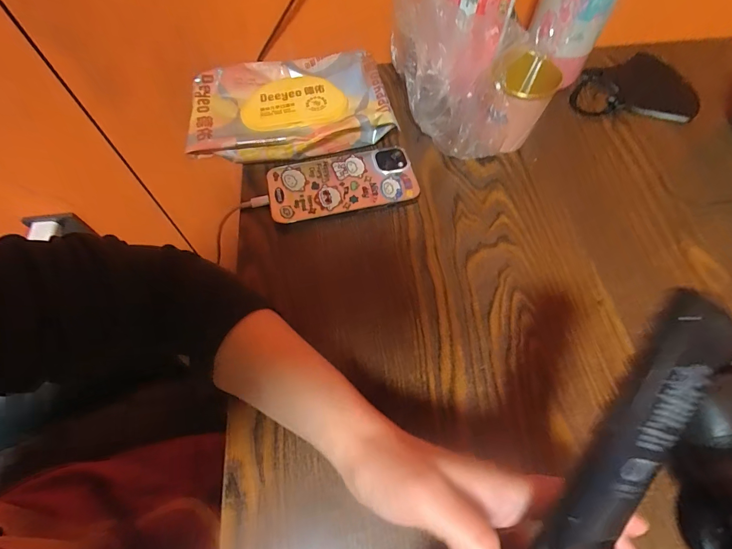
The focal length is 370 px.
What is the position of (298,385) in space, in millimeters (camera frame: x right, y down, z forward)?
(-42, 69, 226)

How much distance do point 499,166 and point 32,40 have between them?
21.73 inches

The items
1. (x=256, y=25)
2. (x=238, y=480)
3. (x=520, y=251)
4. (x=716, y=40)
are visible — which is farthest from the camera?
(x=716, y=40)

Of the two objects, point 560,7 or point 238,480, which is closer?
point 238,480

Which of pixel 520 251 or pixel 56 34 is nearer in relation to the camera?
pixel 520 251

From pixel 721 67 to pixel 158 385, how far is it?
841 mm

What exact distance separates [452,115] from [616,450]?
1.167 feet

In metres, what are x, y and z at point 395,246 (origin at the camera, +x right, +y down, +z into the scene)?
(0.028, -0.026, 0.346)

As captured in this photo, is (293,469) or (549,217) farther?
(549,217)

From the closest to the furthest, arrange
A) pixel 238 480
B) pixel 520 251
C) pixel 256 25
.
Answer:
pixel 238 480 < pixel 520 251 < pixel 256 25

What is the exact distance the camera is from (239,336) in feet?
0.793

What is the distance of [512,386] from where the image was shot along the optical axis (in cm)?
28.5

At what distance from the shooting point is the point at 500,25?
380 millimetres

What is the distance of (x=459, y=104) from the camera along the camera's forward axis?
0.396m

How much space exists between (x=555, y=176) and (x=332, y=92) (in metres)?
0.254

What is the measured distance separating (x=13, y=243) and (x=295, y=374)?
0.186 metres

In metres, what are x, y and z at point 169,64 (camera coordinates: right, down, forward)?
(-0.242, -0.258, 0.452)

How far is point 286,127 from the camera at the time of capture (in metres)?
0.383

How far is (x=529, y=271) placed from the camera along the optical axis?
334 millimetres

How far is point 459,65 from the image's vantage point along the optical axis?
1.227 feet

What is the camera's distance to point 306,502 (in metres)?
0.251

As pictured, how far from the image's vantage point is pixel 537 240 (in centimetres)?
35.3

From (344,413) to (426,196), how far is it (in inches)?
9.51
